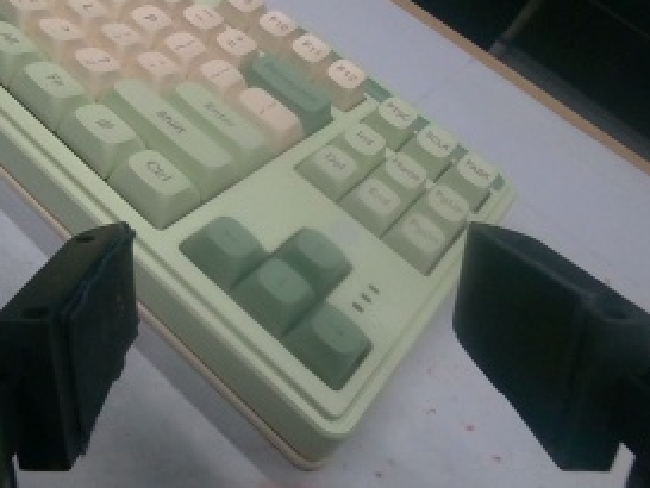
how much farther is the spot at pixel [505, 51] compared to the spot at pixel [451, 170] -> about 1383 mm
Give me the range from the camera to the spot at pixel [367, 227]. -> about 175 mm
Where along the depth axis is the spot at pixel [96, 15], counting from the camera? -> about 177 mm
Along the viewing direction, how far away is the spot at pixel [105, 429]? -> about 120 mm
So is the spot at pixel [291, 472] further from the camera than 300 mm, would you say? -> no
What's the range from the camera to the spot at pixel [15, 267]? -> about 134 mm
